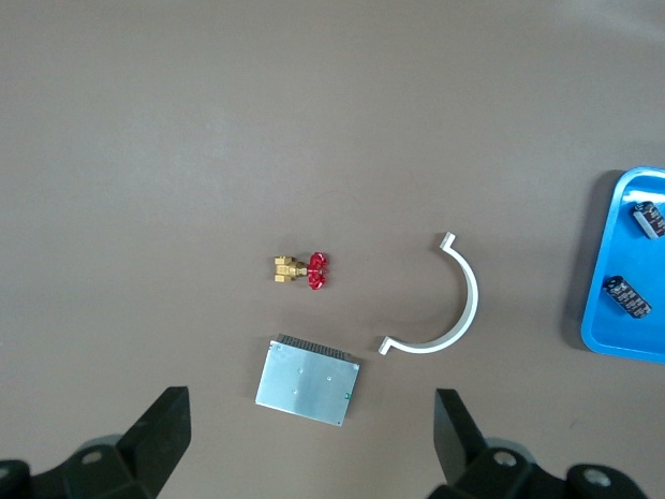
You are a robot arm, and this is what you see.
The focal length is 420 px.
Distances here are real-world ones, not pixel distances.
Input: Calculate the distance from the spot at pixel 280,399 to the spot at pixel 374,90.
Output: around 45.7 centimetres
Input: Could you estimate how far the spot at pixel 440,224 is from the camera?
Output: around 59.5 centimetres
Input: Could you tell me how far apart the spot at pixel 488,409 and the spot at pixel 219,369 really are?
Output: around 41.3 centimetres
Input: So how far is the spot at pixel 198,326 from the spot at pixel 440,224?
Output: around 38.7 centimetres
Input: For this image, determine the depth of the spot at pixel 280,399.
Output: around 59.6 centimetres
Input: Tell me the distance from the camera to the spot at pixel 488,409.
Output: around 62.1 centimetres
